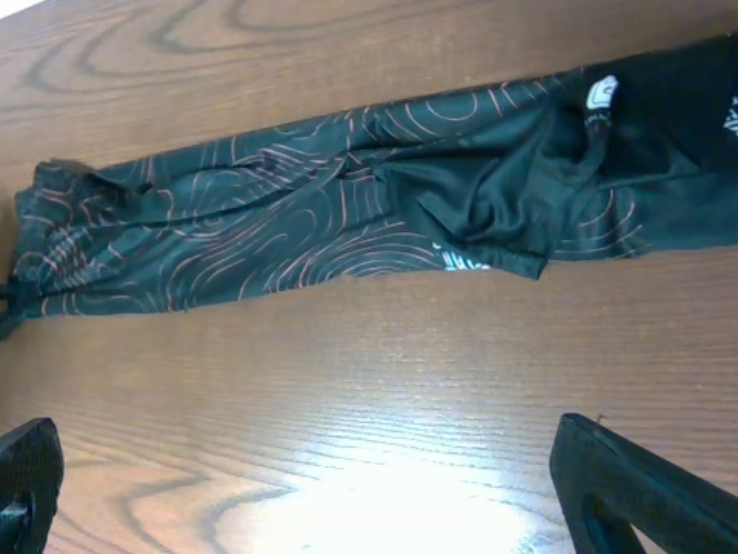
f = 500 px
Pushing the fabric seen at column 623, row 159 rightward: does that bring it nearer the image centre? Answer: no
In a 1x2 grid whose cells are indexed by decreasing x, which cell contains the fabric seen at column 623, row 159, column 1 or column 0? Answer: column 0
